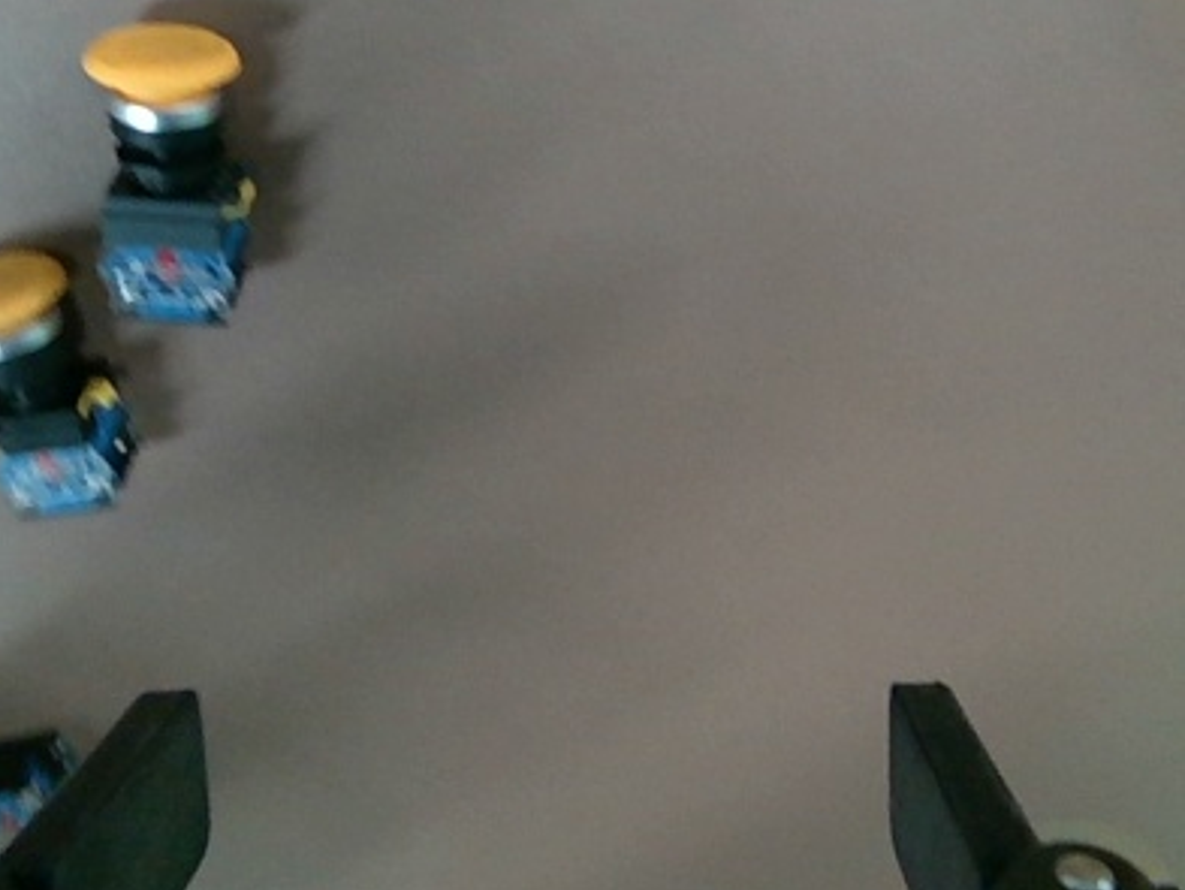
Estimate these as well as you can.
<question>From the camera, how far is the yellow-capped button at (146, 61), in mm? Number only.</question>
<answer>301</answer>
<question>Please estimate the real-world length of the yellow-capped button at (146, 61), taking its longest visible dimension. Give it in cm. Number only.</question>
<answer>3.9</answer>
